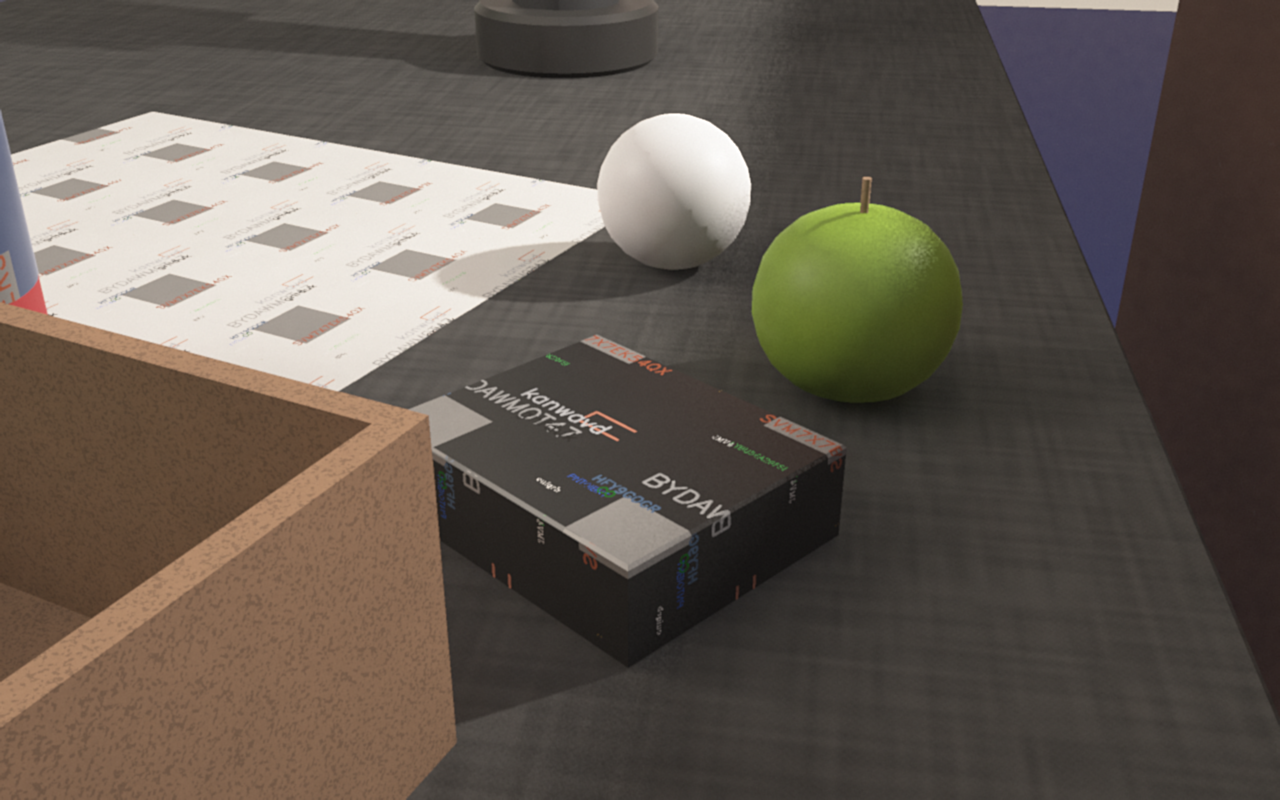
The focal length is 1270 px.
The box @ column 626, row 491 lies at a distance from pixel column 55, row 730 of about 6 inches.
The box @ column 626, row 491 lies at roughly 11 inches from the camera.
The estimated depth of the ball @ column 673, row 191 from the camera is 17 inches.
